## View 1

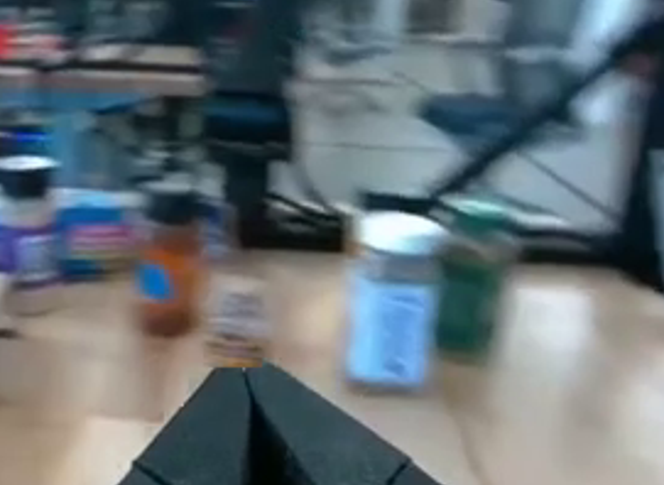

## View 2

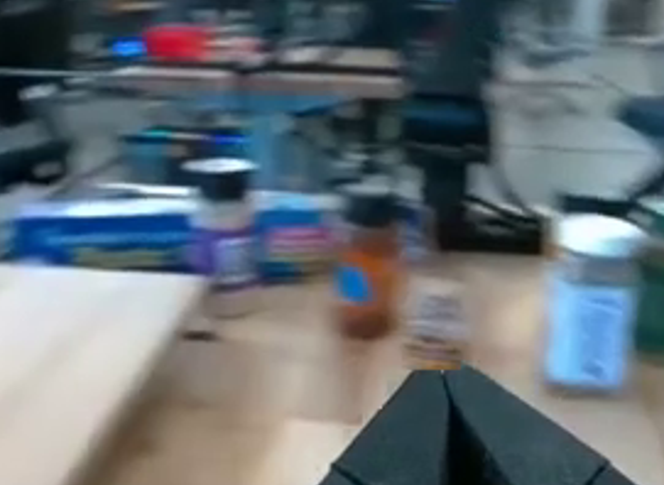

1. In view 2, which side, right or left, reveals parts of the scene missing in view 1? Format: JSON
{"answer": "left"}
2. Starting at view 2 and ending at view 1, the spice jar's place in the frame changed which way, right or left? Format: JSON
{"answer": "left"}
